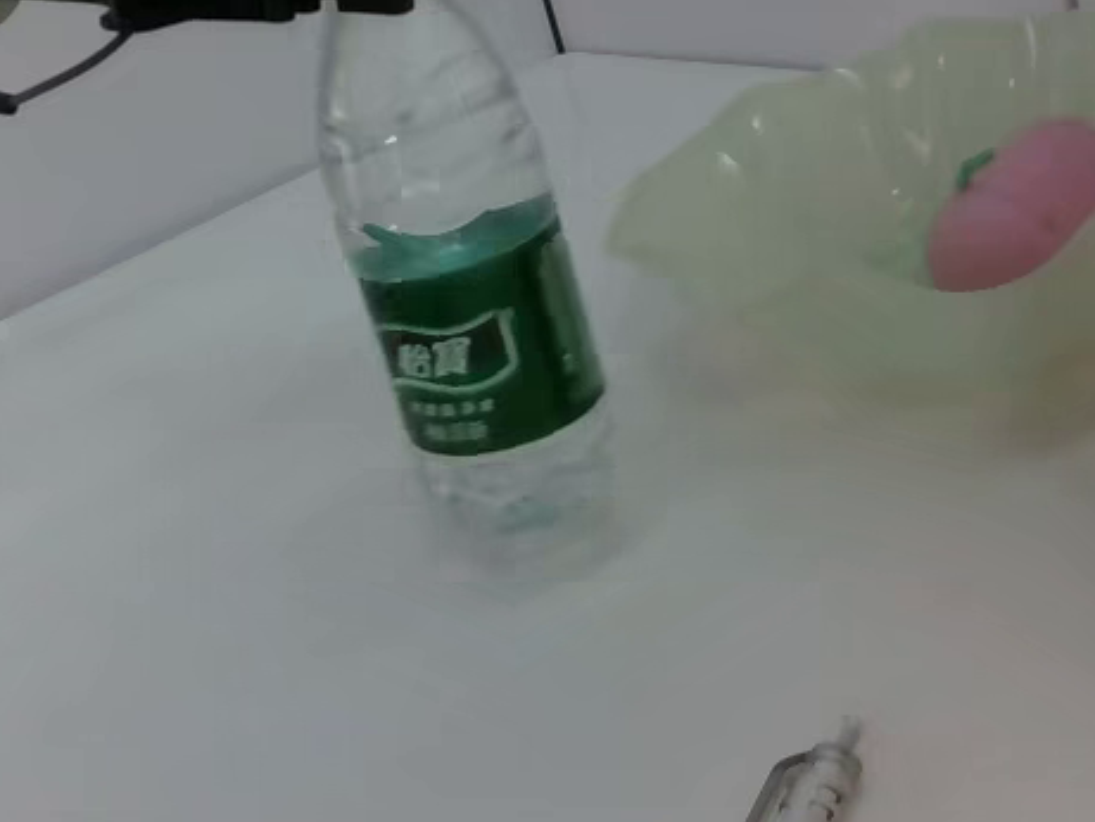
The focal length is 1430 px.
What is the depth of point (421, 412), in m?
0.408
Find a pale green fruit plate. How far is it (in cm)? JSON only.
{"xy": [787, 219], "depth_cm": 53.0}
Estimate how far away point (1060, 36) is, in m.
0.516
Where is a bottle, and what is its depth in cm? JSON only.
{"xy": [435, 172], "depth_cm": 37.7}
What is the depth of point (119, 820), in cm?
39.1
